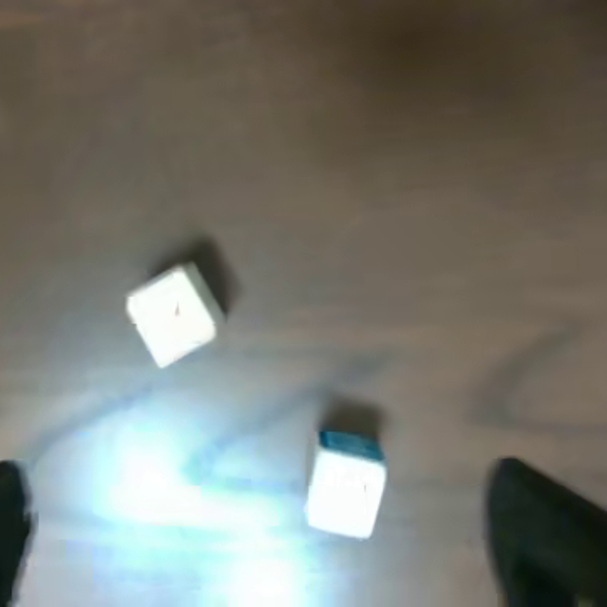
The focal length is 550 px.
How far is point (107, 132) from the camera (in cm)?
25.7
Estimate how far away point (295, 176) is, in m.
0.251
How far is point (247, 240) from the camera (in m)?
0.256
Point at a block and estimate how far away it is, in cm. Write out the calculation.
Location: (346, 488)
Opposite edges: (336, 534), (356, 435)
Size in pixels = √((356 - 336)² + (534 - 435)²) = 101 px
Actual size ≈ 4.4 cm
Depth = focal length · actual size / size in pixels = 550 · 4.4 / 101 = 24.0 cm
